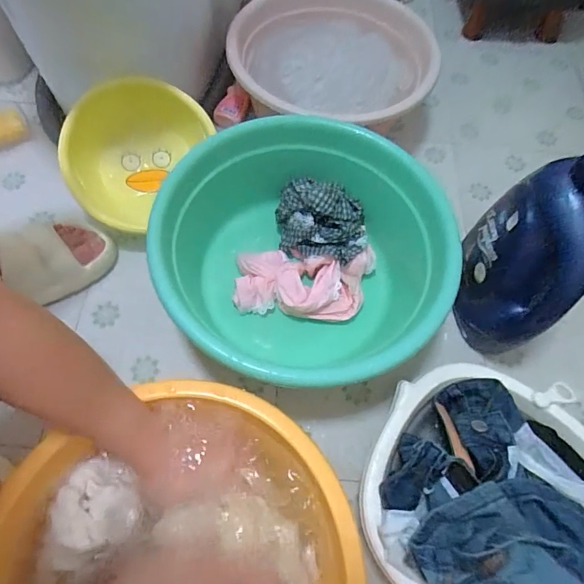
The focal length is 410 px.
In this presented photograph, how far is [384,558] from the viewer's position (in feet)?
1.445

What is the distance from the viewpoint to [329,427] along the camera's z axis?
0.573 m

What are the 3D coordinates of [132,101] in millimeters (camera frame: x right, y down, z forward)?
(-246, -294, 611)

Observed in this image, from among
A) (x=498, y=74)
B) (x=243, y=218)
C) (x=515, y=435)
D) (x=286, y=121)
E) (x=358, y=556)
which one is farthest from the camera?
(x=498, y=74)

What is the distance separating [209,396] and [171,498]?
0.346 feet

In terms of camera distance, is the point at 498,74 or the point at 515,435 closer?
the point at 515,435

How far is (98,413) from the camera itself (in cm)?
35.1

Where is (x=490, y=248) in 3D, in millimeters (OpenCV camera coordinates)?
(260, -58, 555)

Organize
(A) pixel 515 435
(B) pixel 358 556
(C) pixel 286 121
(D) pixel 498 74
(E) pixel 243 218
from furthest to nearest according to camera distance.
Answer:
(D) pixel 498 74
(E) pixel 243 218
(C) pixel 286 121
(A) pixel 515 435
(B) pixel 358 556

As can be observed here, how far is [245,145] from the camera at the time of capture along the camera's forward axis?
599 millimetres

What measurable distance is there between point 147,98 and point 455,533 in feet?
2.185

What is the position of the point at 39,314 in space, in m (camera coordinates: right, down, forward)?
(-0.194, 0.017, 0.310)

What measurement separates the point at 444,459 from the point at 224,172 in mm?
482

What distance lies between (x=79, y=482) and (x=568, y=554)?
46.2 centimetres

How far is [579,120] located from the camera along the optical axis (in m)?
0.855

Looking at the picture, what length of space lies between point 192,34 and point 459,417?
830mm

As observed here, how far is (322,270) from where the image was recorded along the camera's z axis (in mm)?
630

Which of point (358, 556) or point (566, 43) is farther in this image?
point (566, 43)

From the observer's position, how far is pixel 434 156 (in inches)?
30.75

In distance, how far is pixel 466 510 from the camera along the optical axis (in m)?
0.405

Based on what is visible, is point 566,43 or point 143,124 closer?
point 143,124

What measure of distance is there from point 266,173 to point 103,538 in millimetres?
520

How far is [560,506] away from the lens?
0.427 metres
